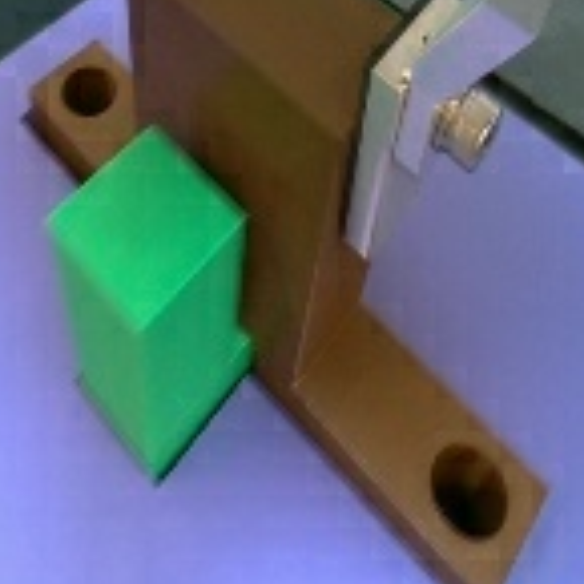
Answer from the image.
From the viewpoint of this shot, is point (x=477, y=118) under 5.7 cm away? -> no
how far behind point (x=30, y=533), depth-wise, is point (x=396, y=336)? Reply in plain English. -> The difference in camera distance, point (x=396, y=336) minus point (x=30, y=533), is 3.4 cm.
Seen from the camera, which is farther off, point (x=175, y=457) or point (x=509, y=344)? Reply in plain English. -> Looking at point (x=175, y=457) and point (x=509, y=344), the one further back is point (x=509, y=344).
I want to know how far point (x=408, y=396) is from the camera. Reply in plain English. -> The z-distance from the camera to point (x=408, y=396) is 17.7 cm.
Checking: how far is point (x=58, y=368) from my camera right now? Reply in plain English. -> Looking through the camera, point (x=58, y=368) is about 17.1 cm away.
